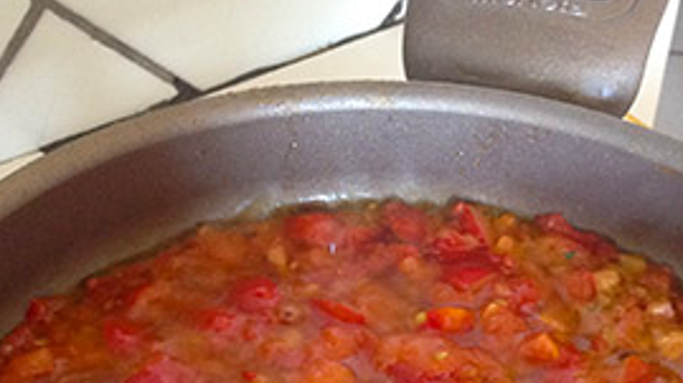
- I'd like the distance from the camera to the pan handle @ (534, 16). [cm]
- 56 centimeters
